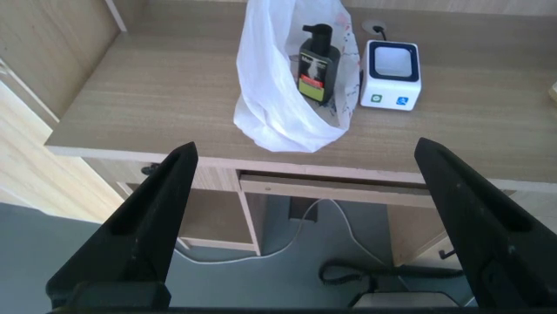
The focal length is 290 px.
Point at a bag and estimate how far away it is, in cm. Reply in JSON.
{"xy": [278, 104], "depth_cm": 38.2}
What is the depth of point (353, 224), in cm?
112.1
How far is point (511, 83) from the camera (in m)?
0.556
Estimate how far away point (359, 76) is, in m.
0.479
